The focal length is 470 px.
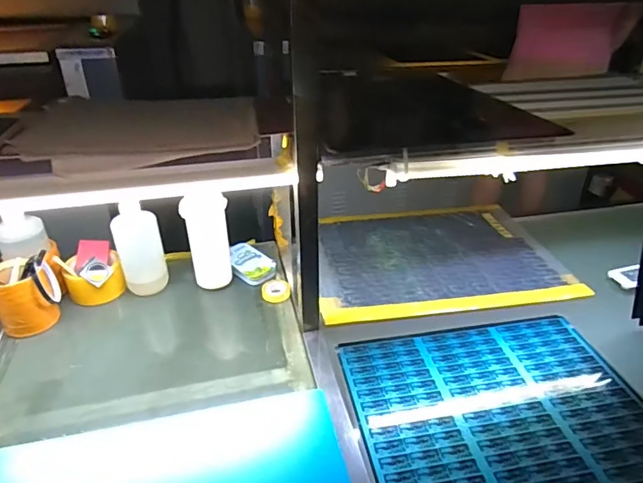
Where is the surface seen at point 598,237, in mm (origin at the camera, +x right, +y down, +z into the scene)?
(522, -6, 878)

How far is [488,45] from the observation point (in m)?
2.56

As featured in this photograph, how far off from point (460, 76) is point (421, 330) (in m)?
1.29

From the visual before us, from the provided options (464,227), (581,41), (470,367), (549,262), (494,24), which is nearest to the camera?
(470,367)

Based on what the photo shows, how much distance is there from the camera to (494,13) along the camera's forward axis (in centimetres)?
246.3

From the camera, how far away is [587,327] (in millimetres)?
843

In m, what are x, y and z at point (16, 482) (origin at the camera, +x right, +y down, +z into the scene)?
(-0.354, 0.279, 0.540)

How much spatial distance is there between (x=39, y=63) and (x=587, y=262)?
1.48m

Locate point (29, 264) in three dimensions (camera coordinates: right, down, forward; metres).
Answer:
(-0.435, 0.035, 0.692)

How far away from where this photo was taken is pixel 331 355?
2.294 feet

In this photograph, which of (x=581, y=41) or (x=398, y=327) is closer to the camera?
(x=398, y=327)

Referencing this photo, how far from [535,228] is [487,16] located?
1.95 m

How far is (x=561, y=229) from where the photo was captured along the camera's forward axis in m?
0.93

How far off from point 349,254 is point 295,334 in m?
0.27

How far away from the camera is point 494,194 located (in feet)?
5.84

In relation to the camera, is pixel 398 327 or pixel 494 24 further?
pixel 494 24

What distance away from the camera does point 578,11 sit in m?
1.44

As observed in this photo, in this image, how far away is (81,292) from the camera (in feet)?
2.50

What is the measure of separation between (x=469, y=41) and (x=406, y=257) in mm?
2116

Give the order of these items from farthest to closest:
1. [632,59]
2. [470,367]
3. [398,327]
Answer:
1. [632,59]
2. [398,327]
3. [470,367]

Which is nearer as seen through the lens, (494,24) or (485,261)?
(485,261)

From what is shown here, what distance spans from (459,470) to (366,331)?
0.25 metres

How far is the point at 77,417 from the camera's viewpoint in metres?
0.61
